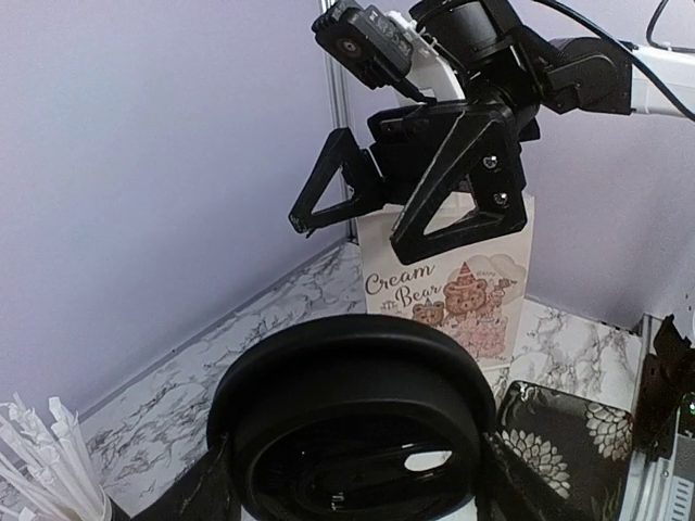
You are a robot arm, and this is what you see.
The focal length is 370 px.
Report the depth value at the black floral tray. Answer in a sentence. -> From the viewpoint of this photo, the black floral tray is 36.9cm away.
